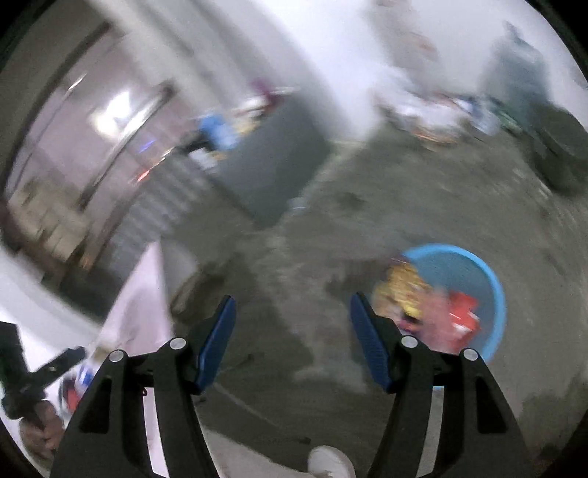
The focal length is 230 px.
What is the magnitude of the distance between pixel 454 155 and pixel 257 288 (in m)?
0.97

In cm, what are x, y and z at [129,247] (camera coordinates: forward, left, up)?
(203.4, 180.8, -5.1)

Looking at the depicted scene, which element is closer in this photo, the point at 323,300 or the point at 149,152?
the point at 323,300

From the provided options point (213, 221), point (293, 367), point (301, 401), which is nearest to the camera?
point (301, 401)

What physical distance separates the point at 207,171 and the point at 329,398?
0.96 meters

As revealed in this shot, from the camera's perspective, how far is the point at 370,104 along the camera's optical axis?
3.323 feet

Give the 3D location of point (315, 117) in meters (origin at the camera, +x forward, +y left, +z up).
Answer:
(1.049, -0.120, 0.650)

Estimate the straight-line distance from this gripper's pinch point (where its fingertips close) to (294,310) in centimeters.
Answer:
65.1

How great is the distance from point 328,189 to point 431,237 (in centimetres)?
54.4

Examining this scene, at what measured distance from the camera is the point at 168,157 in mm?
1902

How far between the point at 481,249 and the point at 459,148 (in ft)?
1.53

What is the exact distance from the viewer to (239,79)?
101.3 cm

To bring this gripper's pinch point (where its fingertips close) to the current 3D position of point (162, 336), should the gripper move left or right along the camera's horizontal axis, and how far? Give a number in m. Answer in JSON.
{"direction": "left", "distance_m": 0.189}

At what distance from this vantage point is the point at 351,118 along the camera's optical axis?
3.306ft

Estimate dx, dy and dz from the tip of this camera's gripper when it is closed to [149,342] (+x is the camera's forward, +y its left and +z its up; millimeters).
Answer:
(132, 211, -111)

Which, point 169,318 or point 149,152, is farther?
point 149,152

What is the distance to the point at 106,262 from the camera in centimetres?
192.6

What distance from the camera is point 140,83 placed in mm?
1443

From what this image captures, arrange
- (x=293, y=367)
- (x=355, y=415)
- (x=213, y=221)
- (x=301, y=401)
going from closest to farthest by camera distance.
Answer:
1. (x=355, y=415)
2. (x=301, y=401)
3. (x=293, y=367)
4. (x=213, y=221)

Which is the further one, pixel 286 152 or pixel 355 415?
pixel 286 152

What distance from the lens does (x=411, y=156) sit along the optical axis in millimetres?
808

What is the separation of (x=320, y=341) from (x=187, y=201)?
6.871ft

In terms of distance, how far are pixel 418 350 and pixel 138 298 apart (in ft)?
1.55

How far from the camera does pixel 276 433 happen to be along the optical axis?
510mm

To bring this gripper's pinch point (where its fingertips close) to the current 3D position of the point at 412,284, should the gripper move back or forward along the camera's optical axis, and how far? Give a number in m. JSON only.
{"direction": "forward", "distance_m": 0.241}

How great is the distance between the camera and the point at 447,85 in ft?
2.47

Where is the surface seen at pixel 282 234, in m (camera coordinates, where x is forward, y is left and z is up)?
(1.025, 0.047, 0.036)
